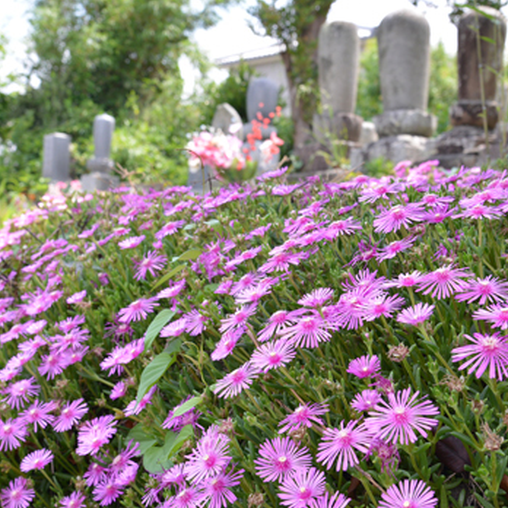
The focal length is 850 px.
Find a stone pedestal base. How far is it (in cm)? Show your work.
Location: (393, 149)
Edge pixels: (351, 158), (429, 142)
Apparent span = √((429 − 351)² + (158 − 142)²) = 80 px
Physical span ≈ 47.0 cm
Distance from the camera = focal length × physical span ÷ apparent span = 850 × 47.0 ÷ 80 = 499.4 cm
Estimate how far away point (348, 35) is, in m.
5.908
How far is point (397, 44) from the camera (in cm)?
522.9
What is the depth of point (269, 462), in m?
1.986
